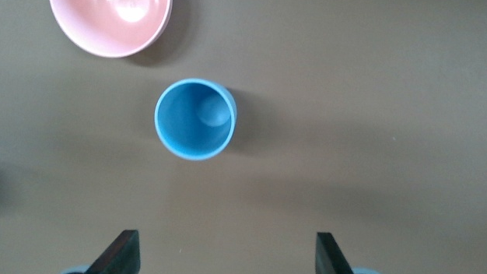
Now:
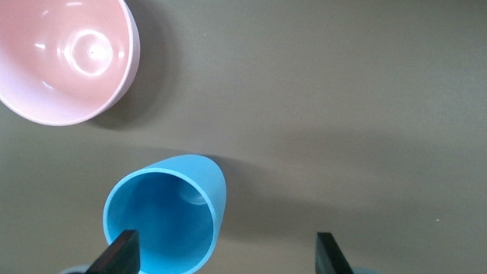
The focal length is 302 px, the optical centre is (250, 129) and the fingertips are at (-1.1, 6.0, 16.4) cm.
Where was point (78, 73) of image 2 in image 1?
[120, 19]
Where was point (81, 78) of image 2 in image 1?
[123, 23]
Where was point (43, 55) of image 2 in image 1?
[94, 3]
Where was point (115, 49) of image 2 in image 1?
[152, 1]
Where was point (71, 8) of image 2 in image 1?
out of view
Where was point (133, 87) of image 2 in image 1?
[165, 32]
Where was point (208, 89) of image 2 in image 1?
[223, 36]
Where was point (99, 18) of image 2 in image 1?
out of view
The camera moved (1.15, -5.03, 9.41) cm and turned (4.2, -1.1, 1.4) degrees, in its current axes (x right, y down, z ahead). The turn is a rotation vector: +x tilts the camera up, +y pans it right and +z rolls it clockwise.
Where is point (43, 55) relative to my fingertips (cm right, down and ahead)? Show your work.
Same point in image 1: (94, 3)
Lens distortion: small
Without the rotation = (94, 3) rotated by (-4.2, 1.1, -1.4) degrees = (103, 33)
Disparity in x = 103 − 43 = 60 px
Pixels from centre = 103 − 250 = -147 px
Depth = (focal length × move right − pixels from centre × move ahead) / disparity = (302 × 1.15 − (-147) × 9.41) / 60 = (347.3 − (-1383.27)) / 60 = 1730.57 / 60 = 28.8 cm
Right of the camera ≈ -20.0 cm
Down from the camera ≈ -7.1 cm
From the fingertips = (right, down, depth) − fingertips = (-20.0, -7.1, 28.8) − (-1.1, 6.0, 16.4) = (-18.9, -13.1, 12.4) cm
Would the fingertips close on that exact spot? no
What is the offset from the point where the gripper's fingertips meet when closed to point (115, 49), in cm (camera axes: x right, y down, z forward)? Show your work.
Same point in image 1: (152, 1)
Lens distortion: small
Without the rotation = (152, 1) rotated by (-4.2, 1.1, -1.4) degrees = (158, 29)
Disparity in x = 158 − 115 = 43 px
Pixels from centre = 158 − 250 = -92 px
Depth = (focal length × move right − pixels from centre × move ahead) / disparity = (302 × 1.15 − (-92) × 9.41) / 43 = (347.3 − (-865.72)) / 43 = 1213.02 / 43 = 28.2 cm
Right of the camera = (x − centre x) × depth / focal length = (115 − 250) × 28.2 / 302 = -12.6 cm
Down from the camera = (y − centre y) × depth / focal length = (49 − 129) × 28.2 / 302 = -7.5 cm
From the fingertips = (right, down, depth) − fingertips = (-12.6, -7.5, 28.2) − (-1.1, 6.0, 16.4) = (-11.5, -13.5, 11.8) cm
Would the fingertips close on that exact spot? no
